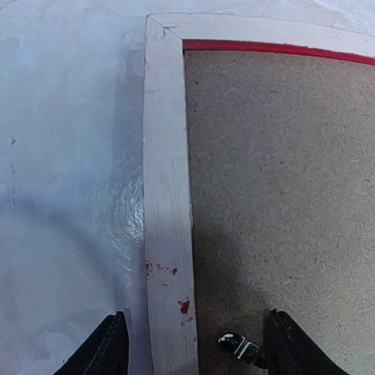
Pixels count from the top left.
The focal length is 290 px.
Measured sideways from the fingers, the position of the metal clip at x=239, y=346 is 1.7 cm to the right.
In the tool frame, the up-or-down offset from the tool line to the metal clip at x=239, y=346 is 1.0 cm down.
